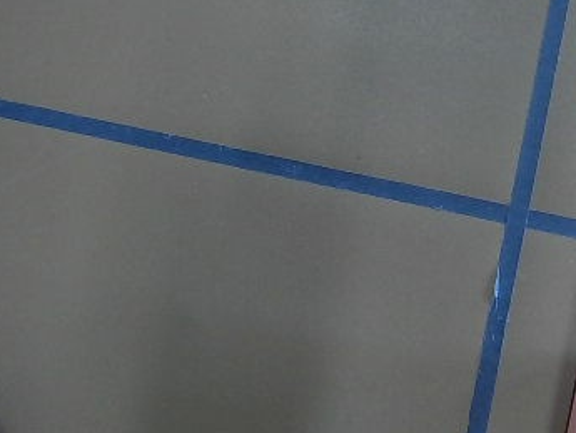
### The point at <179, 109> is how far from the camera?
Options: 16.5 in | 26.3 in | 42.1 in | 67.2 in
16.5 in

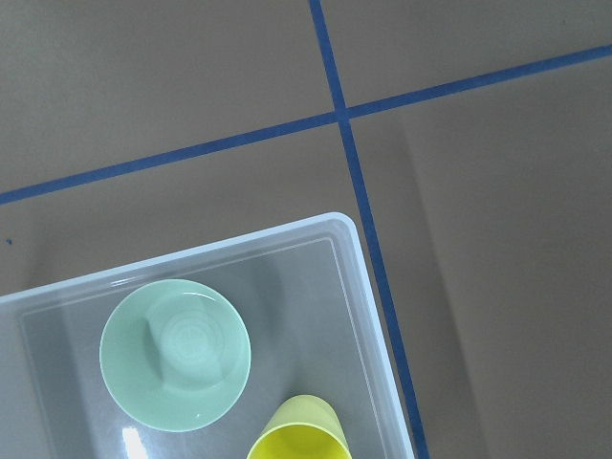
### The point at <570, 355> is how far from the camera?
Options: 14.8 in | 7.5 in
14.8 in

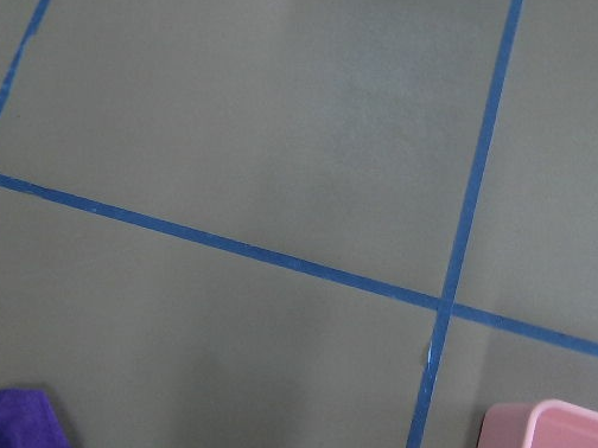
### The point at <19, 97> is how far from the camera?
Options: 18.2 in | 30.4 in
18.2 in

